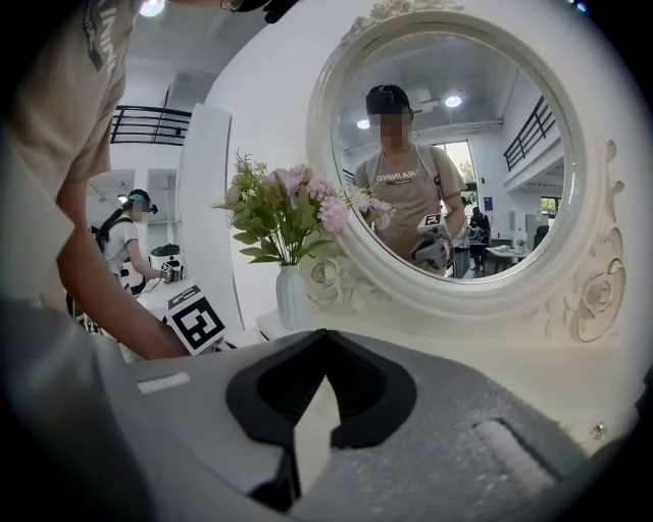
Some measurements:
What's the camera's distance to the spot at pixel (407,317)?
From the viewpoint of this photo, the spot at pixel (407,317) is 23.2 cm away.
Please identify which of the spot at pixel (399,288) and the spot at pixel (225,275) is nearest the camera.
Looking at the spot at pixel (399,288) and the spot at pixel (225,275), what sits nearer the lens is the spot at pixel (399,288).
Tell me how far into the scene the spot at pixel (263,251) sits, measured from the camera.
Along the camera's viewing axis, the spot at pixel (263,251) is 25.9 cm out.
Can you tell how far the spot at pixel (218,237) is from the camera?
Relative to the camera, the spot at pixel (218,237) sits at a depth of 76.9 cm.
The spot at pixel (280,261) — depth?
The distance between the camera and the spot at pixel (280,261) comes out to 26.6 cm.
How far away from the viewer does the spot at pixel (199,150) sit?
The spot at pixel (199,150) sits 60.5 cm from the camera.
